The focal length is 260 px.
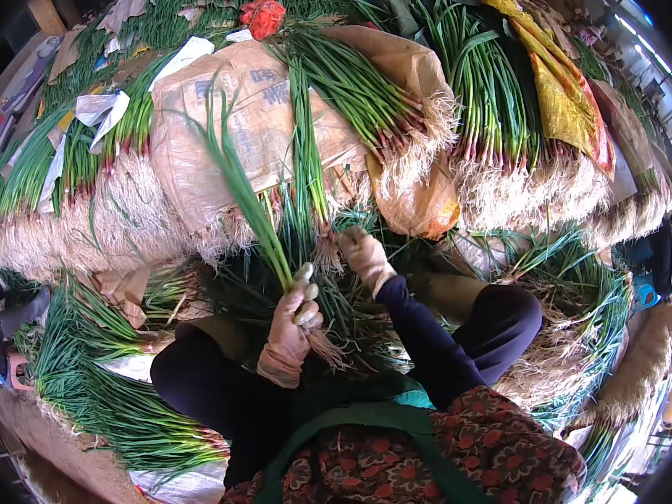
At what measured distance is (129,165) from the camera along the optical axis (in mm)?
356

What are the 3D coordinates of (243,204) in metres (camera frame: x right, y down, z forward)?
(-0.165, -0.085, 0.438)

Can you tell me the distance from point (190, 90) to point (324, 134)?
0.33 metres

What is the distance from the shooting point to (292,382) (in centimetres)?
34.5

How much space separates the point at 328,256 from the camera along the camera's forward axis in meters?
0.55

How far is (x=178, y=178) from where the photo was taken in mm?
412

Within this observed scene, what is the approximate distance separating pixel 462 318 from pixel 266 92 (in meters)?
0.68

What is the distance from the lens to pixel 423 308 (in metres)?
0.39

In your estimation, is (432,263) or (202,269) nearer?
(202,269)

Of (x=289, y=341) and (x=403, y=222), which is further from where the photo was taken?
(x=403, y=222)

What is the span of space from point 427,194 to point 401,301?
0.850ft

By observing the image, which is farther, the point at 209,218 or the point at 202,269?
the point at 202,269

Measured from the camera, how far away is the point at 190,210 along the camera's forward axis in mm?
429

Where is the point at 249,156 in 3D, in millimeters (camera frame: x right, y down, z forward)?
(-180, -199, 492)

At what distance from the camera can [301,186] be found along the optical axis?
0.53 m

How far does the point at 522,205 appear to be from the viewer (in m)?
0.45

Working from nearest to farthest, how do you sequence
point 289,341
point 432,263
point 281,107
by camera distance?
point 289,341
point 281,107
point 432,263

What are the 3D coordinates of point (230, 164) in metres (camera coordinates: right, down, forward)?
(-0.210, -0.175, 0.464)

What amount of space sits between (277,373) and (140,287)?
0.56 m

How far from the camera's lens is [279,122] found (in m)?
0.52

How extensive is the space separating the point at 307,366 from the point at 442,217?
1.559 feet

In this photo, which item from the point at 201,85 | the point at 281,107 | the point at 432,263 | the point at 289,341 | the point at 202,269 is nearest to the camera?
the point at 289,341

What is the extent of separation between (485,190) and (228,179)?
49.9 cm
